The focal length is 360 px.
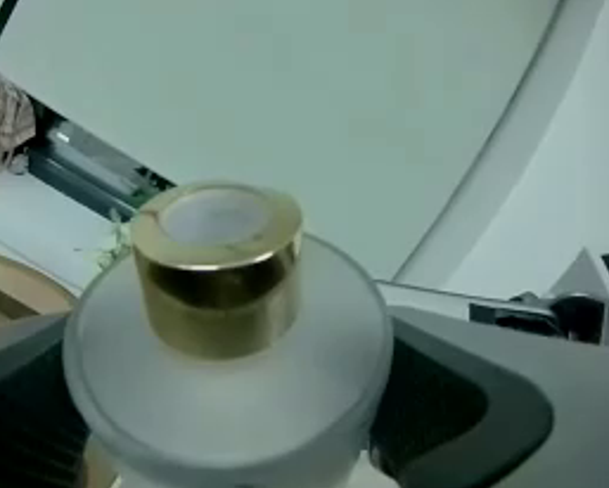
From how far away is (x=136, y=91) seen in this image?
0.962 meters

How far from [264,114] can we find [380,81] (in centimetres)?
43.2

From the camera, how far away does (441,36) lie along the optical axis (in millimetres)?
1157

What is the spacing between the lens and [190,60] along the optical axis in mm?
965

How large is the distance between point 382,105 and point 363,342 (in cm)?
125.3

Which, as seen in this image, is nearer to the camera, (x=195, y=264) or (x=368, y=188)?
(x=195, y=264)

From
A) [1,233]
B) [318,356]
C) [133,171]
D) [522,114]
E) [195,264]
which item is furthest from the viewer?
[133,171]

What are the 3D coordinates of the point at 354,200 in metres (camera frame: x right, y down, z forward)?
(0.187, -0.159, 1.353)

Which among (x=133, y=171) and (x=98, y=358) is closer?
(x=98, y=358)

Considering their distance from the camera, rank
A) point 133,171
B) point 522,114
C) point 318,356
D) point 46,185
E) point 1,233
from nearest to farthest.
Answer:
point 318,356 → point 1,233 → point 46,185 → point 522,114 → point 133,171

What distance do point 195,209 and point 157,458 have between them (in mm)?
61

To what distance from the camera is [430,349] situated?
9.3cm

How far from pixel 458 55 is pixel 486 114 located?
284 mm

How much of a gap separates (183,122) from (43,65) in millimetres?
505

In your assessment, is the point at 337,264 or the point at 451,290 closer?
the point at 337,264

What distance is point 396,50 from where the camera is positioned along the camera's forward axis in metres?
1.135

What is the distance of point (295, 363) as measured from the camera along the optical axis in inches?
3.64

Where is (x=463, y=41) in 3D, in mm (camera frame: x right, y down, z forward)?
(634, -722, 1189)

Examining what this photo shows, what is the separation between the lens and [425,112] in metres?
1.274

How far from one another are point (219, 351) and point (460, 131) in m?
1.497

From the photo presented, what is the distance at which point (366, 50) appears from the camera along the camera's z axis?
1105 mm

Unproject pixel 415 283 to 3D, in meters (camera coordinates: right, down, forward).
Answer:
(0.447, 0.165, 1.495)

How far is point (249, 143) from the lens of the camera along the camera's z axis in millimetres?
1144
